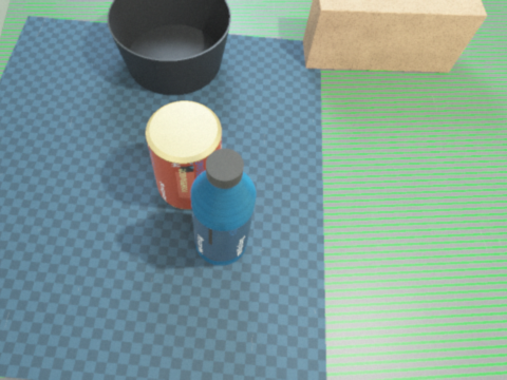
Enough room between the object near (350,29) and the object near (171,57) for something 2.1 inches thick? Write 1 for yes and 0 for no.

1

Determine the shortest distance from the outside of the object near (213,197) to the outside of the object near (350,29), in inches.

10.2

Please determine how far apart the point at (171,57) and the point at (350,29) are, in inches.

9.6

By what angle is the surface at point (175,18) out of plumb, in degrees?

9

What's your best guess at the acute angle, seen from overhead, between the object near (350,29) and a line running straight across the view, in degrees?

1

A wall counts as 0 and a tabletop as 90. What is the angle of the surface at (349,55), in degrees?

0

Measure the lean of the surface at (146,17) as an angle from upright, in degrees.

9

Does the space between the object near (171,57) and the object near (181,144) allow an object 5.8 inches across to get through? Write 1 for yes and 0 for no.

0

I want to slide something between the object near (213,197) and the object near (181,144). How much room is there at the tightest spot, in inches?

0.7

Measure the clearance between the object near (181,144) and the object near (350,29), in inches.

8.2

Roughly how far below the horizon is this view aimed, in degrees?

61

